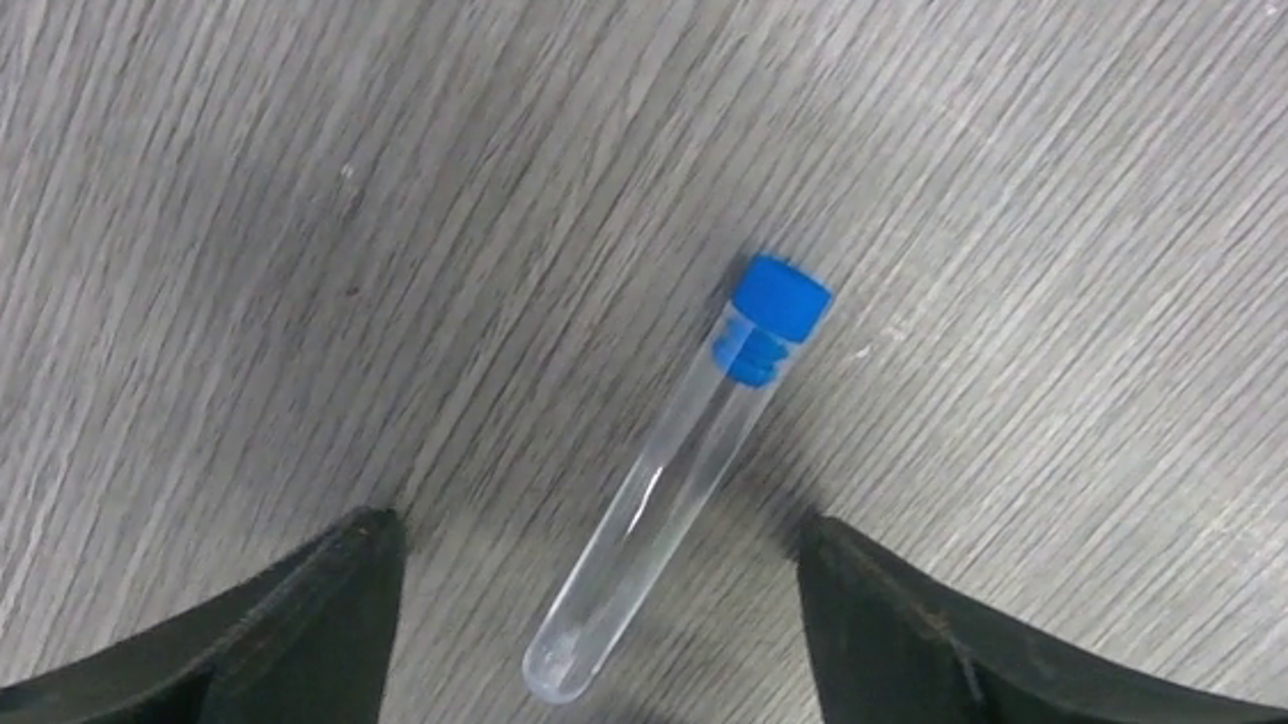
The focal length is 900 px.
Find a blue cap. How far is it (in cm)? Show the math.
Location: (778, 296)
Edge pixels: (739, 381), (795, 268)
Span in pixels = √((795 - 739)² + (381 - 268)²) = 126 px
Physical span ≈ 1.8 cm
Depth = focal length × physical span / span in pixels = 900 × 1.8 / 126 = 12.9 cm
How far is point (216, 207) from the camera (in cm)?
13.2
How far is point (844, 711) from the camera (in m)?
0.12
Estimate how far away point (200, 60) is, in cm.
12.5
